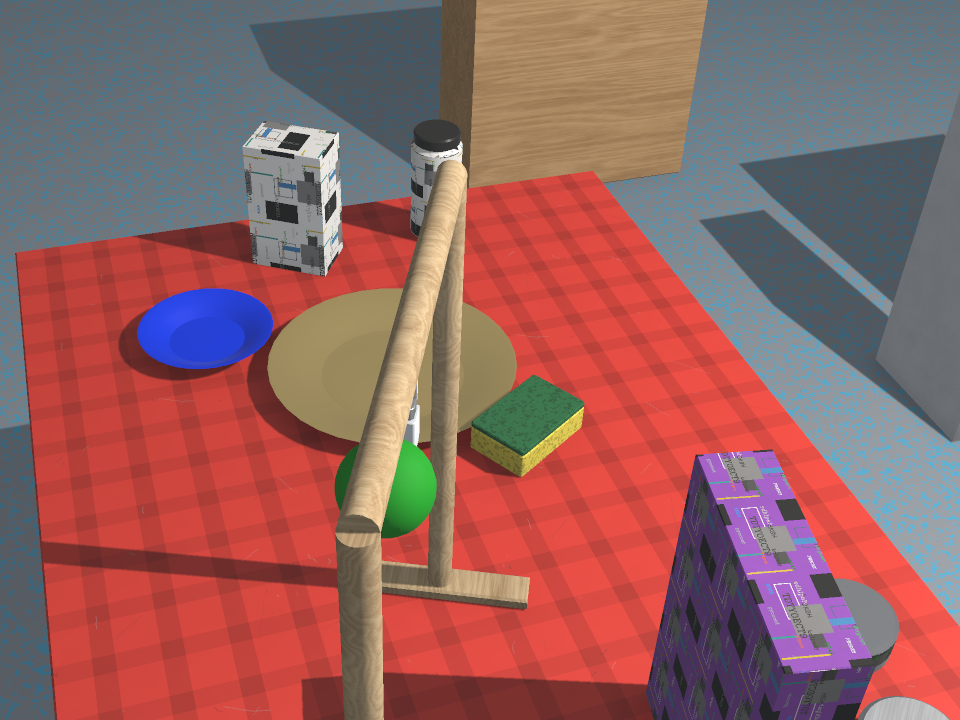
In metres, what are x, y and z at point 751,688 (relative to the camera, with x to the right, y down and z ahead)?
(0.169, 0.204, 0.753)

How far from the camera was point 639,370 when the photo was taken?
134.3cm

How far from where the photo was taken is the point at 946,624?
3.543 ft

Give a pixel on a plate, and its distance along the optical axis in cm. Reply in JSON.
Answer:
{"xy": [205, 328], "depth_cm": 136.3}

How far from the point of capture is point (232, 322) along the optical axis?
1374mm

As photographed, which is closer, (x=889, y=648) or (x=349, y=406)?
(x=889, y=648)

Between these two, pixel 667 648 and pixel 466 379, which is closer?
pixel 667 648

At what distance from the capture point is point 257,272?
1459 millimetres

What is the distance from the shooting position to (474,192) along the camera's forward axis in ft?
5.331

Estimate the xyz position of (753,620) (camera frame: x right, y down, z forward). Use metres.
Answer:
(0.168, 0.160, 0.743)

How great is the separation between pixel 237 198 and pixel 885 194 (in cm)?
166.5

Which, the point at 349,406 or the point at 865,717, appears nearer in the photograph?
the point at 865,717

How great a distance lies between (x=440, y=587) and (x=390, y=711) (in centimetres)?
12.8

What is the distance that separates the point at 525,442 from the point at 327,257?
1.318 ft

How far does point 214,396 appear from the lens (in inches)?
50.38

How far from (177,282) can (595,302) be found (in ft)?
1.628

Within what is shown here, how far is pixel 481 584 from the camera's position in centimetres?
107.8

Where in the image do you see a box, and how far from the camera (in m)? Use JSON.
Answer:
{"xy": [294, 197], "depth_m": 1.398}

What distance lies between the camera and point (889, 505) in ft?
7.422
